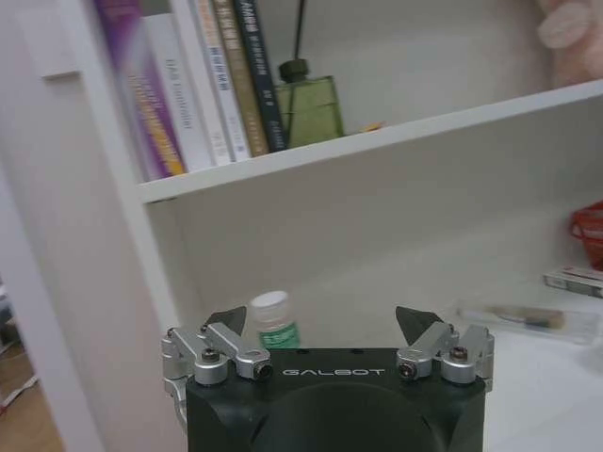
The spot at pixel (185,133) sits 40.1 centimetres from the camera.
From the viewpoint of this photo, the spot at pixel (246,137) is 41.1 centimetres away.
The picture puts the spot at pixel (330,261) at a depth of 64.3 centimetres.
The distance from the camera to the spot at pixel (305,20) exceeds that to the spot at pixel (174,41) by 20.4 centimetres.
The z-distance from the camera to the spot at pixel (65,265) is 55.6 centimetres.
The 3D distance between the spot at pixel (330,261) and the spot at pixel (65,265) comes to 41.3 centimetres.
